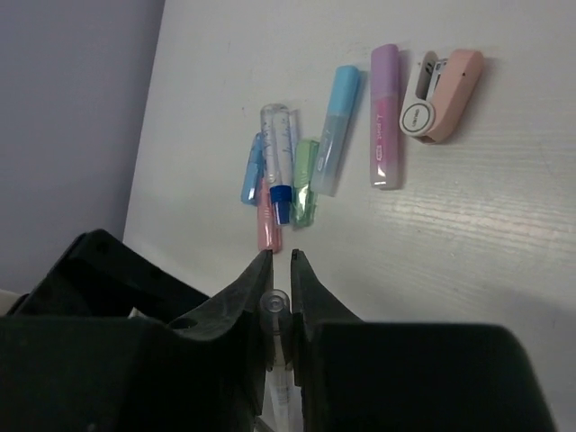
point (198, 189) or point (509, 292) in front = point (509, 292)
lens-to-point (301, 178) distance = 34.7 cm
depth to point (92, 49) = 69.1 cm
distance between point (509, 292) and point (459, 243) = 4.3 cm
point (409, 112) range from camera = 25.2 cm
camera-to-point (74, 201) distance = 70.8 cm
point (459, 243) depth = 24.2 cm
